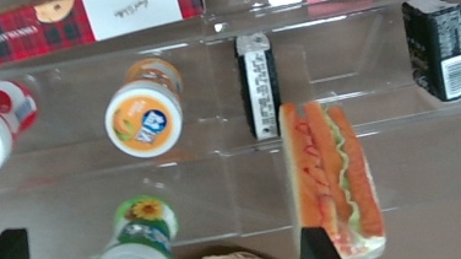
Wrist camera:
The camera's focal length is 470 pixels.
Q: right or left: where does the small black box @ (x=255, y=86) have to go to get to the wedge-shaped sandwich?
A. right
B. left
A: A. right
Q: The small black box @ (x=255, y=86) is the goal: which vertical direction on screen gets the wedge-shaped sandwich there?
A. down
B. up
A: B. up
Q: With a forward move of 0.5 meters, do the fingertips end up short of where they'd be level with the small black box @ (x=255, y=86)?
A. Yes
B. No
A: B. No
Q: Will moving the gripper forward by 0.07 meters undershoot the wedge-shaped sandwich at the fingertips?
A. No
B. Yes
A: B. Yes
